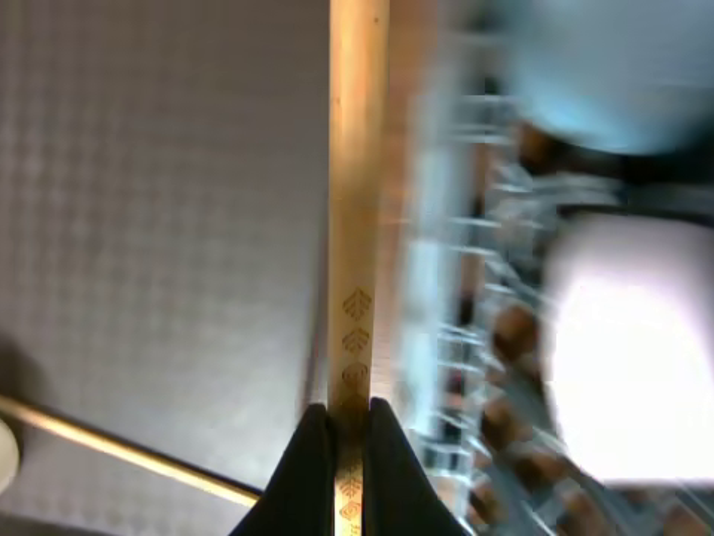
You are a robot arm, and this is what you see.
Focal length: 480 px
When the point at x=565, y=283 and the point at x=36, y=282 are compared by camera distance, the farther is the point at x=36, y=282.
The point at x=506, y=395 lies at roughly twenty-nine centimetres from the camera.
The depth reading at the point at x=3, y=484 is thirty-one centimetres.
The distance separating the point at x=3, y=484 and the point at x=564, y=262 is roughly thirty-seven centimetres.
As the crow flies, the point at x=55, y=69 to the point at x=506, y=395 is thirty-four centimetres.
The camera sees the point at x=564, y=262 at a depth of nineteen centimetres.
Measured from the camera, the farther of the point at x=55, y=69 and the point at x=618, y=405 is the point at x=55, y=69.
